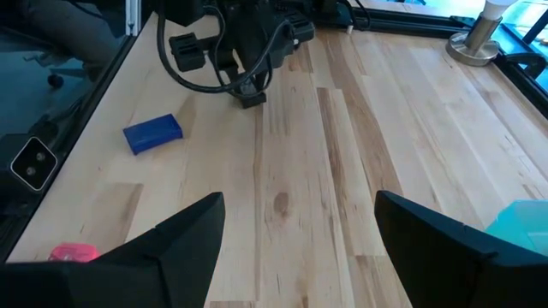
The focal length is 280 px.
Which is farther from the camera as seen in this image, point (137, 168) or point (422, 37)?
point (422, 37)

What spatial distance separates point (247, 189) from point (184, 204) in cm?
7.1

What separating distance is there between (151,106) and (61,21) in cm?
92.0

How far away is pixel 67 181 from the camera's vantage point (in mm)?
301

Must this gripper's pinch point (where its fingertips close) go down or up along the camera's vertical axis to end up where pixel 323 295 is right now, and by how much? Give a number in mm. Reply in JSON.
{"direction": "down", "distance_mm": 114}

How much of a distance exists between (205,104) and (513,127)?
49.9 centimetres

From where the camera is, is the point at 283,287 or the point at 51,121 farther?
the point at 51,121

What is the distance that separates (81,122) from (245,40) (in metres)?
0.24

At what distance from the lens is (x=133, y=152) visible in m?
0.33

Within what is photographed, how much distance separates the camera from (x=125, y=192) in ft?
0.99

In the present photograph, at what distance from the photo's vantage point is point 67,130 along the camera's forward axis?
1.115ft

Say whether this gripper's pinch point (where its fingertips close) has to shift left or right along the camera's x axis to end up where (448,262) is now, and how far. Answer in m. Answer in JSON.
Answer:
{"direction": "right", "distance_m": 0.031}

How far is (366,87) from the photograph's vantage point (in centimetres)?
47.9

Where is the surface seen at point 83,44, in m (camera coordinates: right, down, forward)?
(-0.704, -0.394, 0.981)

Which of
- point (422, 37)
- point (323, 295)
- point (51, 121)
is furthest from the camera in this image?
point (422, 37)

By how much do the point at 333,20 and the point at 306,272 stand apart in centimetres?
51.4

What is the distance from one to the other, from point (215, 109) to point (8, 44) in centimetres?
120.7

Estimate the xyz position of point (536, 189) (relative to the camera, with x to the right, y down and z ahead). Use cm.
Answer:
(35.0, 4.9, 37.4)

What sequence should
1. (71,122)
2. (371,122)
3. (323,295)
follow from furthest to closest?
(371,122) → (71,122) → (323,295)

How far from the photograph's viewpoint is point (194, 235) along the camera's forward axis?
0.245ft

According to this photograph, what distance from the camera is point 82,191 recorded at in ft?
0.97

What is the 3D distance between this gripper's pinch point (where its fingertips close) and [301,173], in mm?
238

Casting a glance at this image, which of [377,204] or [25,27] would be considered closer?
[377,204]

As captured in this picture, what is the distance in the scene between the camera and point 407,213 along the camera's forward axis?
0.09 m

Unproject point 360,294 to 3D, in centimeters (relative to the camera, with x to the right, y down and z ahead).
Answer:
(7.7, 13.5, 26.3)

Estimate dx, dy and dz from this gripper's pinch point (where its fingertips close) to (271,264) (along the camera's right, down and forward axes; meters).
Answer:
(-0.019, 0.090, 0.162)

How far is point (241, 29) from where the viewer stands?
30.9 cm
